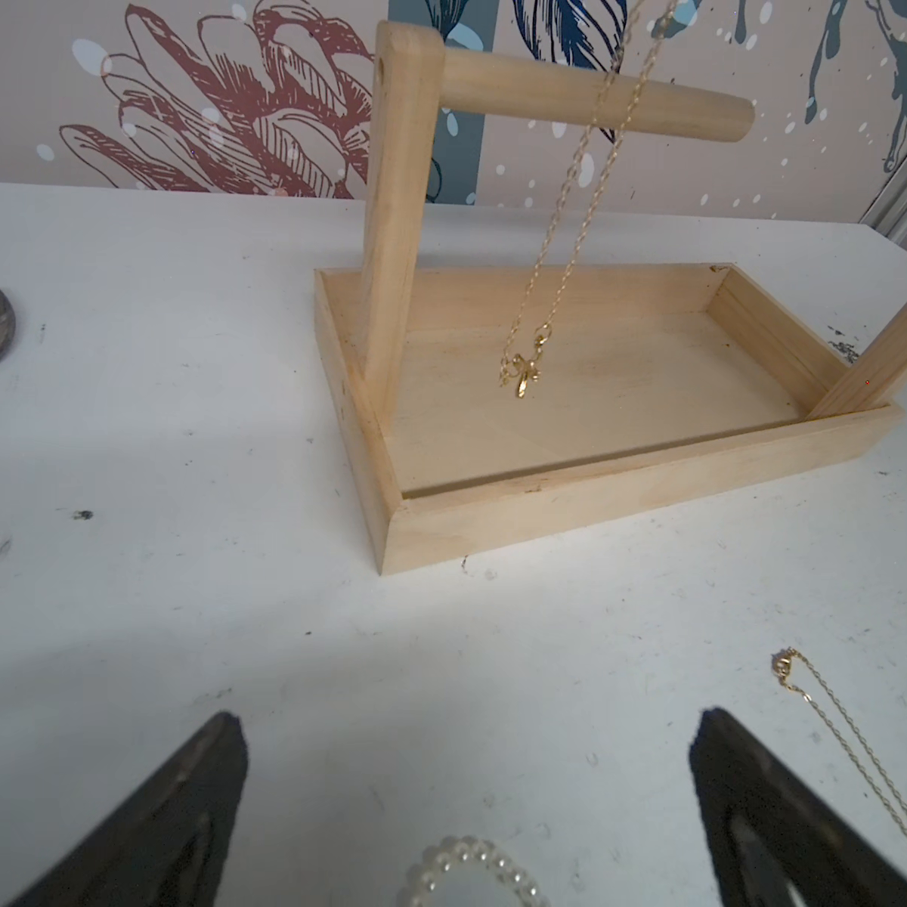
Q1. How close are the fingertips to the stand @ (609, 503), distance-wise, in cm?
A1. 14.9

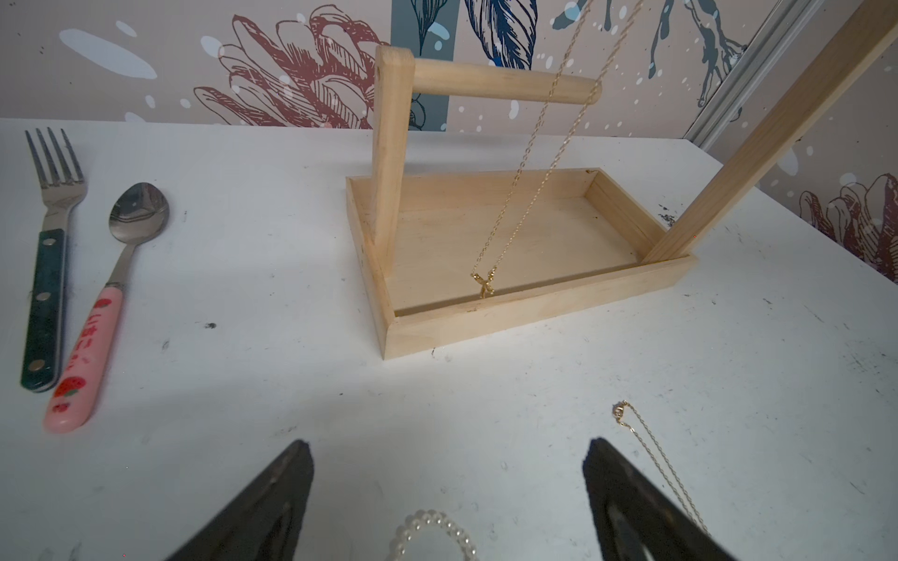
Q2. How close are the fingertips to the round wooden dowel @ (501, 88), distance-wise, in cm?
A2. 17.2

